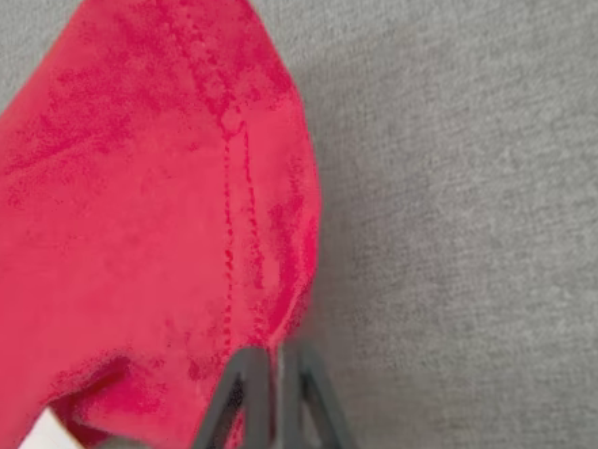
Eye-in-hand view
**Give me the depth of the garment at column 7, row 265.**
approximately 18.5 cm

**How far is it from the point at column 132, row 357 over to the garment at column 7, row 265?**
approximately 5.1 cm

**is the point at column 132, row 357 further away than 30 cm from cam**
no

**Need depth of the point at column 163, row 322 from the camera.**
approximately 15.9 cm

**Guess how far the point at column 8, row 60 is from the lens.**
approximately 26.3 cm

**Let me know whether the point at column 597, row 88 is farther from the camera than 8 cm.**
yes

**Compute the norm of the vector from the point at column 548, row 177 to the point at column 597, row 88.**
approximately 1.9 cm

**Are the camera and the point at column 548, row 177 separated by more than 8 cm?**
yes

